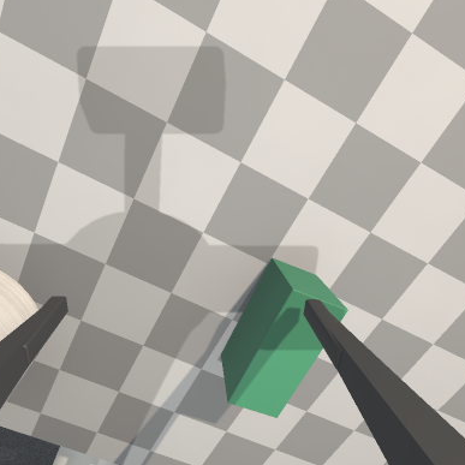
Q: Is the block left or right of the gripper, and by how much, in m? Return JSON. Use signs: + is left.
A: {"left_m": -0.045}
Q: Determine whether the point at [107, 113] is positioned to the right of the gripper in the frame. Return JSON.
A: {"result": false}
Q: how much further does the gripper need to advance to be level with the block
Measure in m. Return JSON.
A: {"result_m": 0.007}
